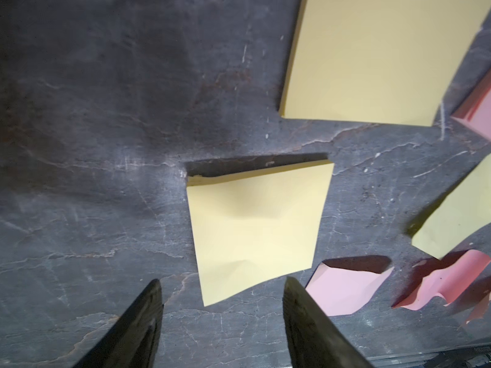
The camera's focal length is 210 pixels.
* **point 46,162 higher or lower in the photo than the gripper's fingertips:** Higher
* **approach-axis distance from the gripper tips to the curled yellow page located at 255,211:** 2.8 cm
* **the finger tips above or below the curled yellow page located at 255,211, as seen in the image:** Below
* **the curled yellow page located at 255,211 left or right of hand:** Right
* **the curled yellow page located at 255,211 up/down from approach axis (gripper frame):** Up by 2.3 cm
